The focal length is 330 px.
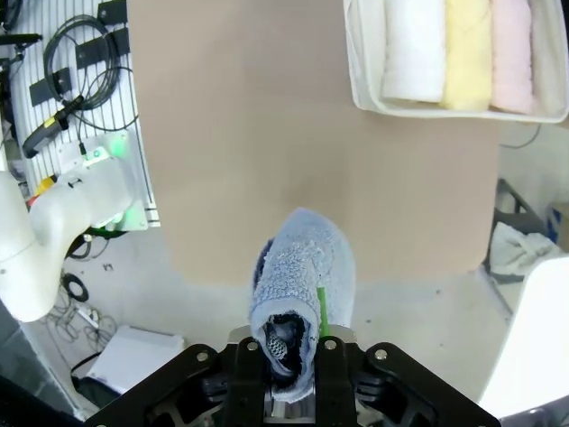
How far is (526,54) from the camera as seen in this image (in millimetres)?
332

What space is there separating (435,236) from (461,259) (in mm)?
77

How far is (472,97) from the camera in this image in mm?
369

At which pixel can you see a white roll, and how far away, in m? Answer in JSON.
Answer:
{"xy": [413, 46], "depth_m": 0.356}

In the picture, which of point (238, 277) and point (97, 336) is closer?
point (238, 277)

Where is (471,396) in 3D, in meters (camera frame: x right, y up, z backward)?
(1.420, -1.384, -1.930)

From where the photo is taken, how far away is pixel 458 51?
0.353m

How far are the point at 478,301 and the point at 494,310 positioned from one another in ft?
0.523

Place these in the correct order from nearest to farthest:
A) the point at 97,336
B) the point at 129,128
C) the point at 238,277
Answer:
the point at 238,277, the point at 129,128, the point at 97,336

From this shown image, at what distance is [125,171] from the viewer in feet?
2.225

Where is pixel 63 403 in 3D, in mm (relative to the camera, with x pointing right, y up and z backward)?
(-2347, -1994, -2472)

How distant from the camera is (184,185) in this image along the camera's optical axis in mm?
539

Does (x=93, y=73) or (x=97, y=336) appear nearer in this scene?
(x=93, y=73)

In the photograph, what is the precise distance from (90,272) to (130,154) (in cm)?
150.3

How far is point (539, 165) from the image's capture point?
1.267 m

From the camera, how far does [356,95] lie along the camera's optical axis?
1.472 feet

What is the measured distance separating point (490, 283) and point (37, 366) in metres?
3.611

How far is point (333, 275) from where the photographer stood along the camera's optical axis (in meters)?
0.168
